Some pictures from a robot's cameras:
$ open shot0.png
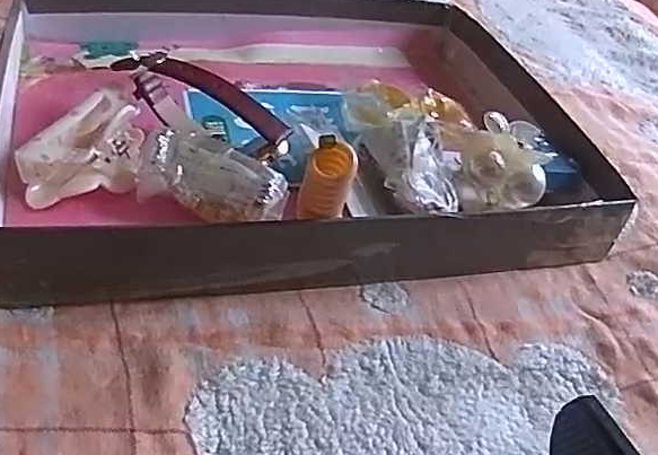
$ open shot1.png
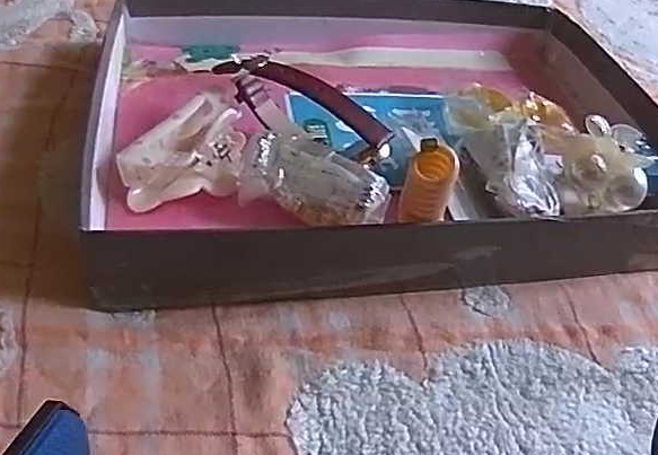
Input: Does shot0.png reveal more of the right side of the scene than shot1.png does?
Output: Yes.
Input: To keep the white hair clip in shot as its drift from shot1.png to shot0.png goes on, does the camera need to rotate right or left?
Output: Left.
